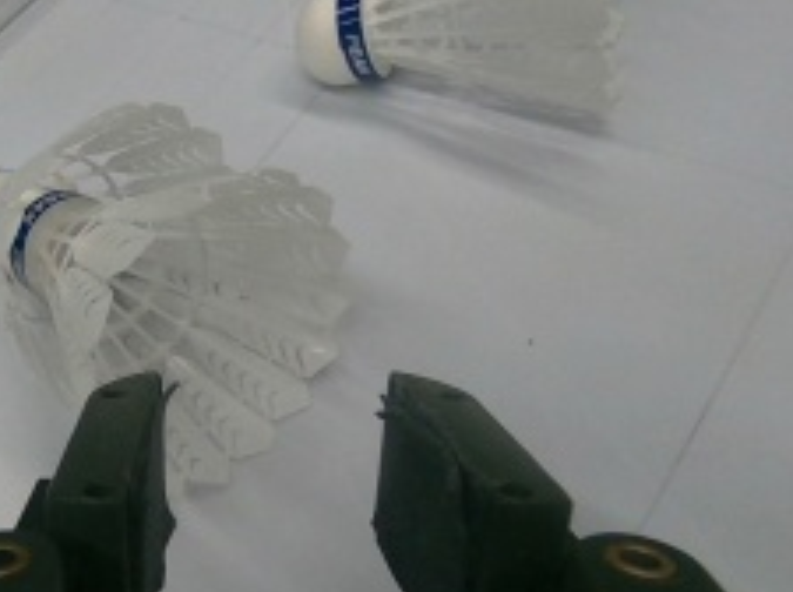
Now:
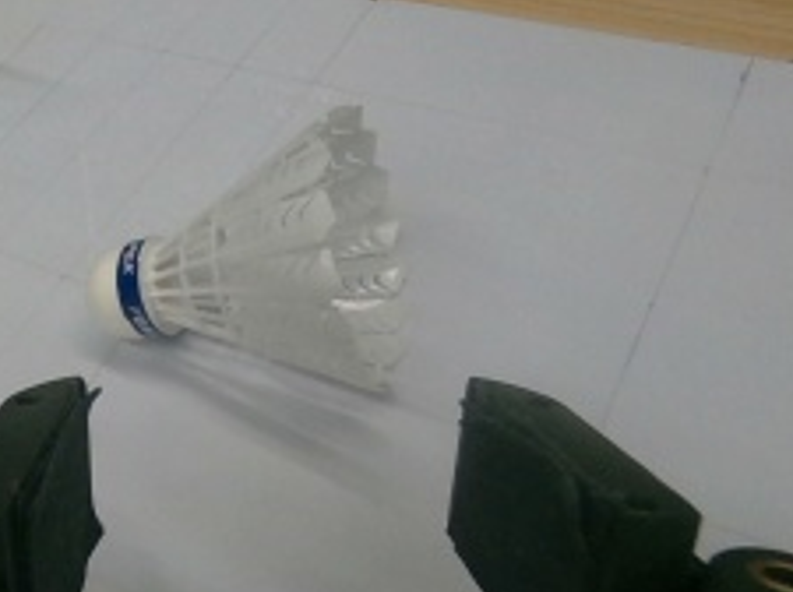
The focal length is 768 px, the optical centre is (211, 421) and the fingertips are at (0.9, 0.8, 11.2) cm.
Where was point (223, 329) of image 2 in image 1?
[437, 68]
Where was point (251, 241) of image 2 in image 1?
out of view
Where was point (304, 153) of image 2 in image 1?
out of view
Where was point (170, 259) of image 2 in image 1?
[388, 2]
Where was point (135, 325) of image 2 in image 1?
[349, 59]
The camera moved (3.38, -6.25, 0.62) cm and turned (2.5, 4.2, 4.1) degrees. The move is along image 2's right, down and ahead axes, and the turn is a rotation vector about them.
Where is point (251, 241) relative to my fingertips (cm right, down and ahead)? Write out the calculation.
In image 1: out of view, so can't triangulate
Depth ≈ 16.4 cm
Right of the camera = (x - centre x) · depth / focal length = (251 - 211) · 16.4 / 768 = 0.9 cm
Down from the camera = (y - centre y) · depth / focal length = (241 - 421) · 16.4 / 768 = -3.8 cm
Offset = (right, down, depth) - fingertips = (0.9, -3.8, 16.4) - (0.9, 0.8, 11.2) = (0.0, -4.6, 5.2) cm
If I closed now, would that point be between the fingertips? no
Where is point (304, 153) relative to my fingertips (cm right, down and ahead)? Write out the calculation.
In image 1: out of view, so can't triangulate
Depth ≈ 15.8 cm
Right of the camera = (x - centre x) · depth / focal length = (304 - 211) · 15.8 / 768 = 1.9 cm
Down from the camera = (y - centre y) · depth / focal length = (153 - 421) · 15.8 / 768 = -5.5 cm
Offset = (right, down, depth) - fingertips = (1.9, -5.5, 15.8) - (0.9, 0.8, 11.2) = (1.0, -6.3, 4.6) cm
If I closed now, would that point be between the fingertips? no
